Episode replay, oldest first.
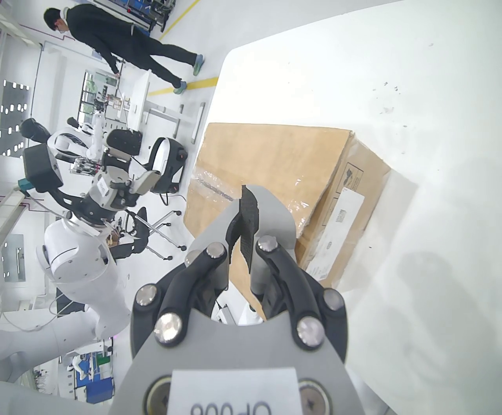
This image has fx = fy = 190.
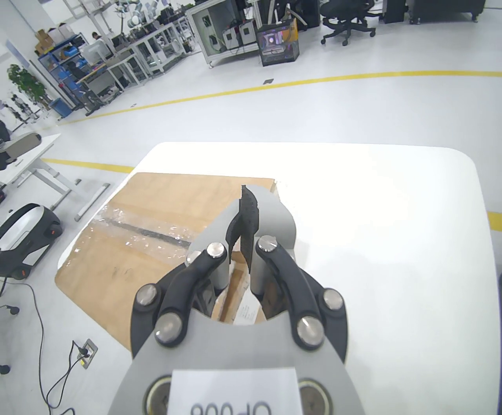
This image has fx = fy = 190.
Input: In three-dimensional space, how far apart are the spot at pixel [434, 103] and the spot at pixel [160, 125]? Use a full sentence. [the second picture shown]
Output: Measured in 3D, the distance from the spot at pixel [434, 103] to the spot at pixel [160, 125] is 111.1 inches.
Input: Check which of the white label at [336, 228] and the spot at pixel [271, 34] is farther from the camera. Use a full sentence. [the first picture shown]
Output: Of the pair the white label at [336, 228] and the spot at pixel [271, 34], the one farther out is the spot at pixel [271, 34].
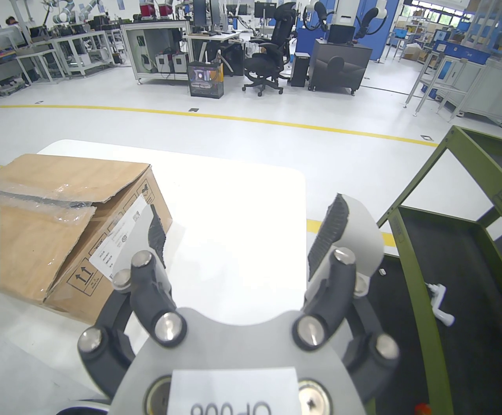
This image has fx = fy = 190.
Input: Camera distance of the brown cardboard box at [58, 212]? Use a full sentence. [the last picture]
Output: The brown cardboard box at [58, 212] is at a depth of 9.9 inches.
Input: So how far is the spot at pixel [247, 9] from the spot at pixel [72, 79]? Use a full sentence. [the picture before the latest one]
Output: As the crow flies, the spot at pixel [247, 9] to the spot at pixel [72, 79] is 170.2 inches.
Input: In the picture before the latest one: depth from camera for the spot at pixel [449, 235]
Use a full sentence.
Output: The spot at pixel [449, 235] appears at a camera distance of 11.1 inches.
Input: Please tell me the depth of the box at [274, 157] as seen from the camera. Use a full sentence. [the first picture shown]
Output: The z-distance from the camera to the box at [274, 157] is 9.6 inches.
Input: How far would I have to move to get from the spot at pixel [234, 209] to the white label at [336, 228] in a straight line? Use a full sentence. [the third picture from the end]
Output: The straight-line distance between the spot at pixel [234, 209] and the white label at [336, 228] is 6.4 inches.
